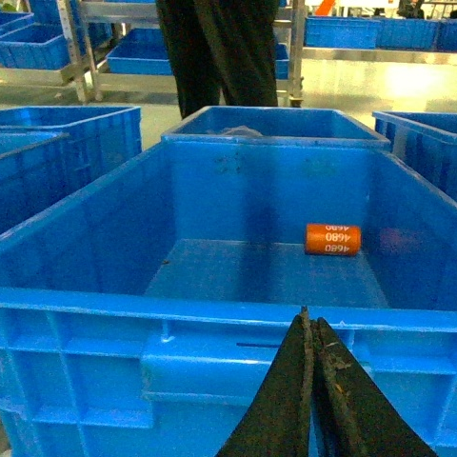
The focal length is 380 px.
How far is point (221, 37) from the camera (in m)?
1.09
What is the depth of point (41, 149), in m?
0.52
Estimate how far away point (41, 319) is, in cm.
17.7
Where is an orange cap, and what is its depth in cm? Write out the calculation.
Position in the image: (327, 240)
Edge pixels: (306, 238), (360, 241)
Apparent size = sqrt((360 - 306)^2 + (241 - 238)^2) = 54 px
Real size: about 7.7 cm
Distance = focal length * real size / apparent size = 380 * 7.7 / 54 = 54.2 cm
